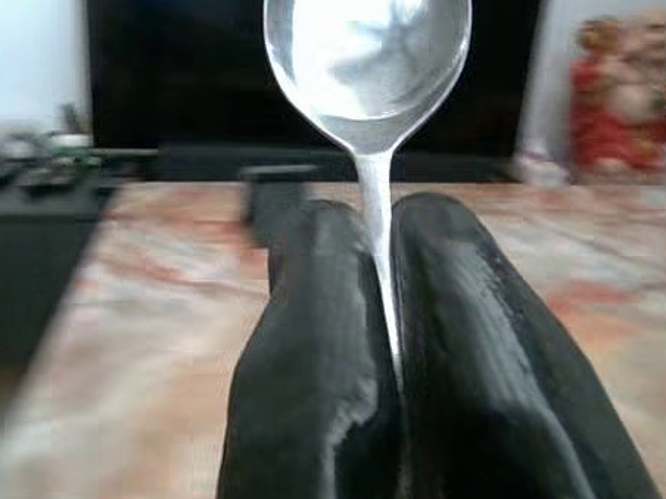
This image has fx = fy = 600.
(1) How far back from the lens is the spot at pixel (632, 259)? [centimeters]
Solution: roughly 63.2 centimetres
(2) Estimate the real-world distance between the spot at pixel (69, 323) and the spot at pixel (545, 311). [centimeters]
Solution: roughly 42.1 centimetres
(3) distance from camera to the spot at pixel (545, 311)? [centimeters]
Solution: roughly 7.2 centimetres
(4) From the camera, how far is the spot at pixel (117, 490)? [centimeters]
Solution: roughly 28.5 centimetres
